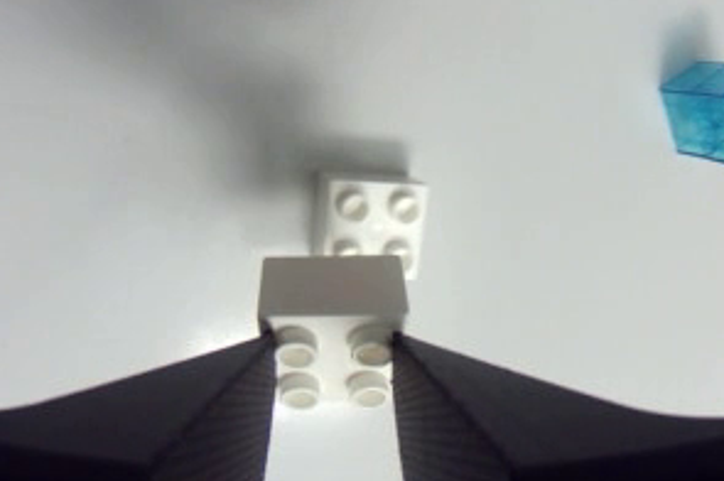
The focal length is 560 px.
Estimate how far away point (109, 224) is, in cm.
17.3
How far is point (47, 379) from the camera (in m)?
0.179
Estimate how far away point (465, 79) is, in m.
0.188
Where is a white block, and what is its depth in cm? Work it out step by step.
Pixel: (371, 207)
Opposite edges: (316, 216), (423, 230)
Span in the image = √((423 - 316)² + (230 - 216)²) = 108 px
Real span ≈ 3.4 cm
Depth = focal length · real span / span in the image = 560 · 3.4 / 108 = 17.6 cm
